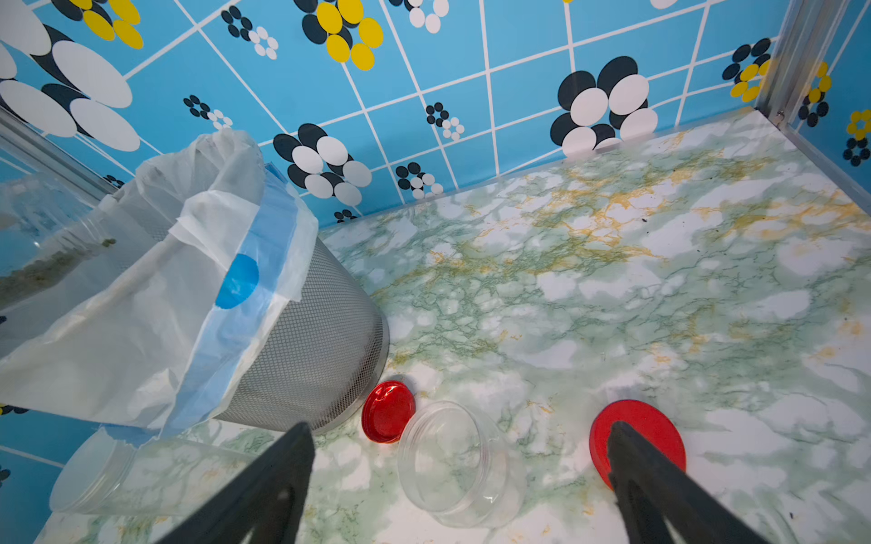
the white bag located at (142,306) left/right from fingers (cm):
left 19.1
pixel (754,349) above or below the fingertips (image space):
above
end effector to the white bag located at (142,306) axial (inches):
3.6
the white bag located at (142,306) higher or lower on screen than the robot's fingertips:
higher
